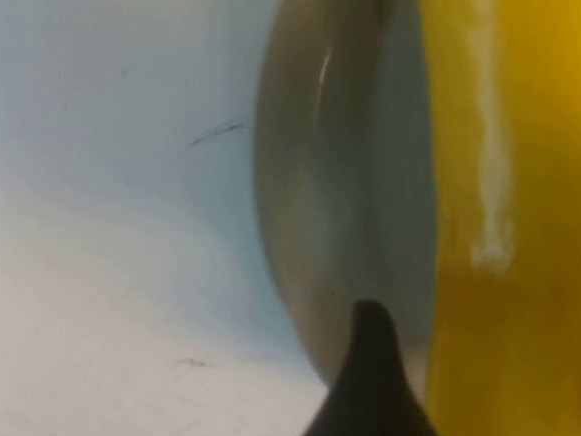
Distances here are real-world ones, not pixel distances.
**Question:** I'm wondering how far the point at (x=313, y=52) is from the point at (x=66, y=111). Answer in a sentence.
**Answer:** The direct distance between the point at (x=66, y=111) and the point at (x=313, y=52) works out to 67 mm.

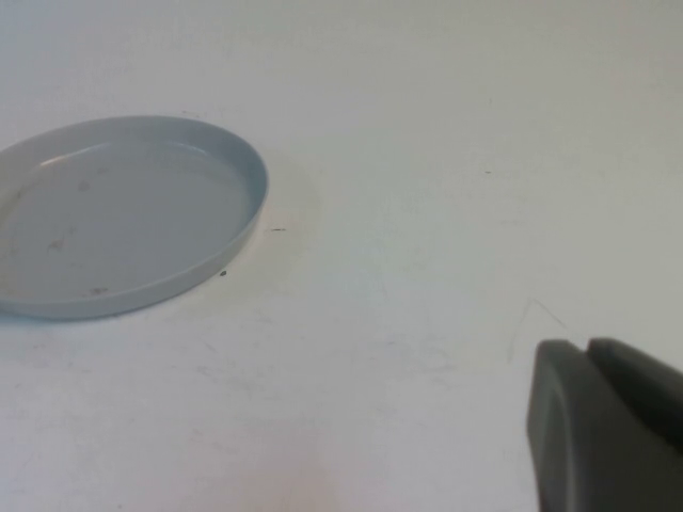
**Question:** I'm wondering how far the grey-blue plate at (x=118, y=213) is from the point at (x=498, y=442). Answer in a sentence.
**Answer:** The direct distance between the point at (x=498, y=442) and the grey-blue plate at (x=118, y=213) works out to 255 mm.

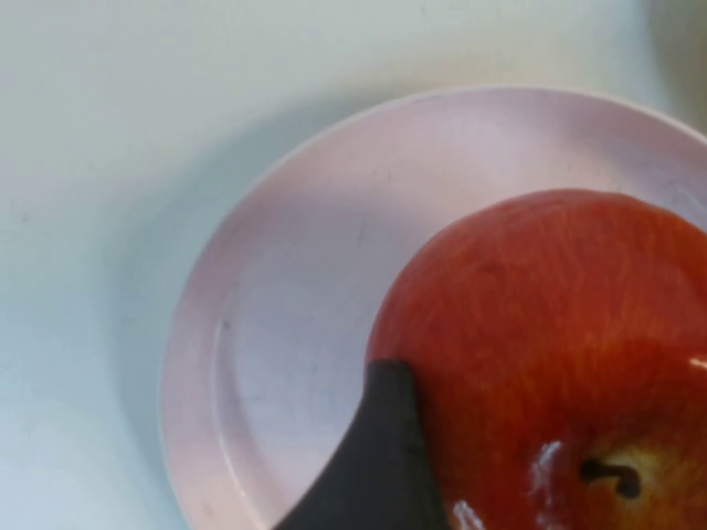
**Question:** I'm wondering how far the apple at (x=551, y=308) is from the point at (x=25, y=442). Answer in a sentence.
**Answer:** The direct distance between the point at (x=25, y=442) and the apple at (x=551, y=308) works out to 201 mm.

